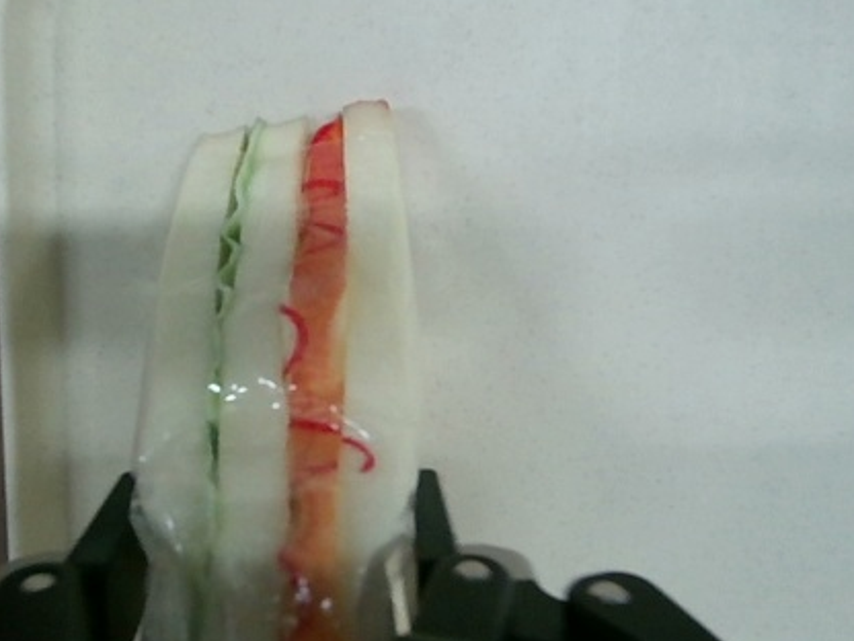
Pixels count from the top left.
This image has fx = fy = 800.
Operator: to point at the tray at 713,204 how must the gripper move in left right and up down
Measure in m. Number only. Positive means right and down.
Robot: [+0.093, -0.058]
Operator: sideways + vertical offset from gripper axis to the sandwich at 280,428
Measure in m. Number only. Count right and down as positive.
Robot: [-0.007, -0.027]
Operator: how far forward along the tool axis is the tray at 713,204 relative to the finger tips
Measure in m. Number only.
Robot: 0.044
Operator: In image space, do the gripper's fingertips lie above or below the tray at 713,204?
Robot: below
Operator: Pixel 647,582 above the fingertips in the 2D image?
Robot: no
